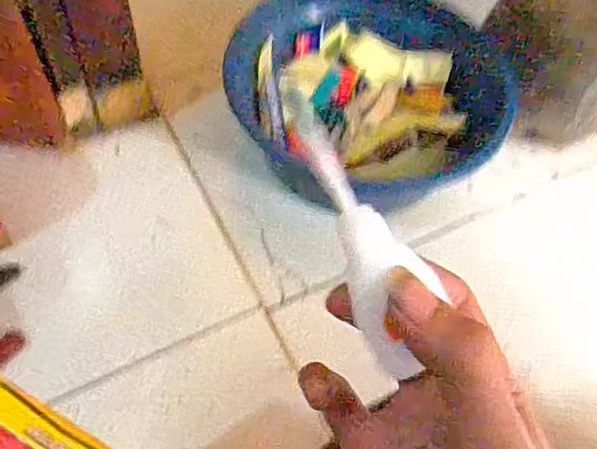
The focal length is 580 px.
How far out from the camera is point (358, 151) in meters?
0.734

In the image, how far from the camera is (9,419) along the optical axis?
267mm

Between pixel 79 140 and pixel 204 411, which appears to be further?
pixel 79 140

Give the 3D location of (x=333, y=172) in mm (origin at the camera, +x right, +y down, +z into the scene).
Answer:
(46, -68, 751)

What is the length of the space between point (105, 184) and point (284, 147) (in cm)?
23.3

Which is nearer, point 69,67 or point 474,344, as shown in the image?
point 474,344

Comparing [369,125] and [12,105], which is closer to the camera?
[12,105]

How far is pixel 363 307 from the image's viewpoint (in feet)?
0.663

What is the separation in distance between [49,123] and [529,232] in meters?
0.627

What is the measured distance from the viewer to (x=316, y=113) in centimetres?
76.7

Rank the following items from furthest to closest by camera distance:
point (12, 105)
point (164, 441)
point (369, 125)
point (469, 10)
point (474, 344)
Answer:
point (469, 10) → point (369, 125) → point (12, 105) → point (164, 441) → point (474, 344)

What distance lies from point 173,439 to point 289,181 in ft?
1.109

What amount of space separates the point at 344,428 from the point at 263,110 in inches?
22.16

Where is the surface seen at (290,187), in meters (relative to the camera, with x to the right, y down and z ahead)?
(-0.010, -0.048, 0.750)

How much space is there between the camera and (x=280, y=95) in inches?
29.61

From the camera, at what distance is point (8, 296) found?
647 mm

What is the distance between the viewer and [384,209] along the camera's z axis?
0.771 m

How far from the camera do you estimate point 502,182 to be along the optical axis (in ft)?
2.612

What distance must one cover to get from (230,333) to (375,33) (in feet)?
1.557

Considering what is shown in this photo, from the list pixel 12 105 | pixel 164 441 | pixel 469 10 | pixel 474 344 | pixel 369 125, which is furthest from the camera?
pixel 469 10

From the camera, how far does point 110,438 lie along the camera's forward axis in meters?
0.579

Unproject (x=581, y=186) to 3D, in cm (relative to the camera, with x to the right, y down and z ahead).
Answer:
(40.2, -5.4, 81.6)

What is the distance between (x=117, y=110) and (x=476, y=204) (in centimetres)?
49.6
